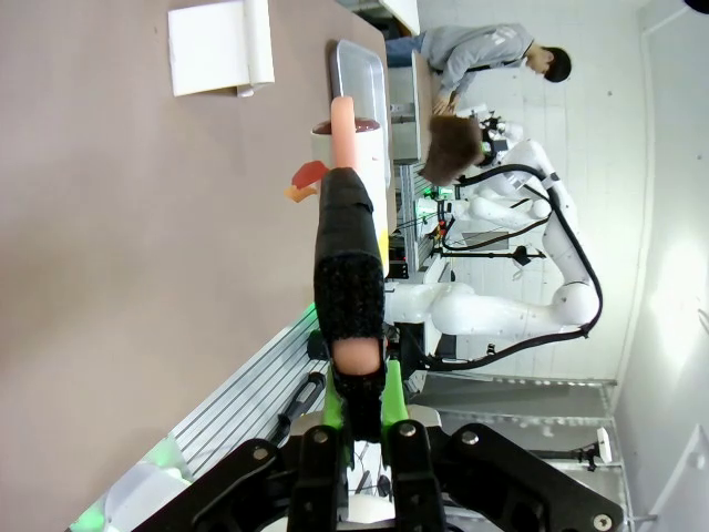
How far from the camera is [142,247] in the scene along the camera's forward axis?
1.156 feet

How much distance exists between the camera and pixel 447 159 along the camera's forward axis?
76.3 centimetres

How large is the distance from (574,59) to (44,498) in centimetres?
437.5

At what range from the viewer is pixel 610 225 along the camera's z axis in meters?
3.424

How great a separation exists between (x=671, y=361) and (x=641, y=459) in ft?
3.170

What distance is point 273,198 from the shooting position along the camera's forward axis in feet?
1.872

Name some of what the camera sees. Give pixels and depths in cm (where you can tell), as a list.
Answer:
- salmon-pink plastic handle (343, 135)
- matte brownish-taupe worktop (134, 243): 34.3 cm
- white folded card stand (215, 45): 35.8 cm
- shiny silver metal tray (362, 78): 88.5 cm

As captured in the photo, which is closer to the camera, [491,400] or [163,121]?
[163,121]

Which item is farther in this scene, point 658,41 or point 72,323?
point 658,41

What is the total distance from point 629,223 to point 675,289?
0.917m

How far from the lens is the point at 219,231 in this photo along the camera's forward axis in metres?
0.467

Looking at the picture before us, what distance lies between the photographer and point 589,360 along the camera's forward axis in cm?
392.4

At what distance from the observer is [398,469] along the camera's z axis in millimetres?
93

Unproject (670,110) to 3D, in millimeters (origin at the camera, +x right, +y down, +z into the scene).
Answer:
(2742, -1567, 2549)

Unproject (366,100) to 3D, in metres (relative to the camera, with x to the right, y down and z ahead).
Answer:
(0.010, -0.459, 0.914)

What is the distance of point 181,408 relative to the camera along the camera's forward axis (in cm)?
41.4

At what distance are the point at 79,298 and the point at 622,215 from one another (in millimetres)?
4213

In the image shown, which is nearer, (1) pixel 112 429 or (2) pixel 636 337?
(1) pixel 112 429
